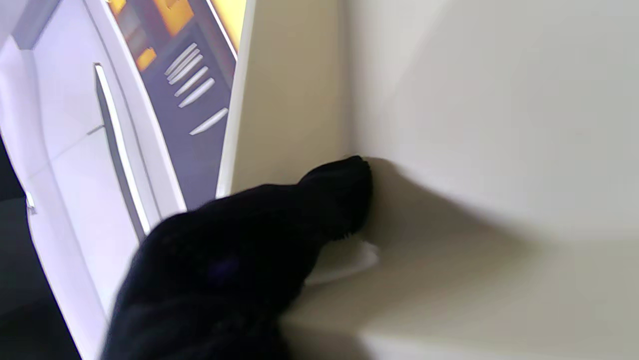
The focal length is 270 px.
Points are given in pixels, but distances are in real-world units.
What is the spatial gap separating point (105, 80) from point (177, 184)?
0.292m

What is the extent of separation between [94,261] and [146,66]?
40.6 centimetres

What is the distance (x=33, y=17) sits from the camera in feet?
2.147

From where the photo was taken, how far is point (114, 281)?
53.4cm

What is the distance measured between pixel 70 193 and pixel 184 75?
0.373 meters

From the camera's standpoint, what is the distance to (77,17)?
1.955 feet

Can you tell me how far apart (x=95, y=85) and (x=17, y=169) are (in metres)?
0.324

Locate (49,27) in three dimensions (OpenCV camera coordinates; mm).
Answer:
(-616, -375, 633)

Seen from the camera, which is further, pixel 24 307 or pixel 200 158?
pixel 24 307

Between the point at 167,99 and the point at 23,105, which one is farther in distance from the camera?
the point at 23,105

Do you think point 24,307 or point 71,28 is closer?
point 71,28

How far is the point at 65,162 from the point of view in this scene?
0.595m

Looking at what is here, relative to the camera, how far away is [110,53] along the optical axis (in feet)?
1.847

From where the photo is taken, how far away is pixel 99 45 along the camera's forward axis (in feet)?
1.882

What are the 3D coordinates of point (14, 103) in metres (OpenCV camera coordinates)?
(-0.757, -0.210, 0.685)

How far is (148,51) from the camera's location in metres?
0.524

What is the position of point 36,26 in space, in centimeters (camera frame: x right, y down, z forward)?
(-67.0, -39.0, 65.3)

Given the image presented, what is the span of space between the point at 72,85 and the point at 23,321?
1.545 meters

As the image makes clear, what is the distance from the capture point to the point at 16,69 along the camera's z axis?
2.251 ft

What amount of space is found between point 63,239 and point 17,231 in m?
1.501

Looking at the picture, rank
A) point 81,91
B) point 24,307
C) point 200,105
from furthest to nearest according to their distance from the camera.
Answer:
point 24,307
point 81,91
point 200,105

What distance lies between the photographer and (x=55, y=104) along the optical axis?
0.623 meters

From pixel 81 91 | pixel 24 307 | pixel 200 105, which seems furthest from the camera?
pixel 24 307
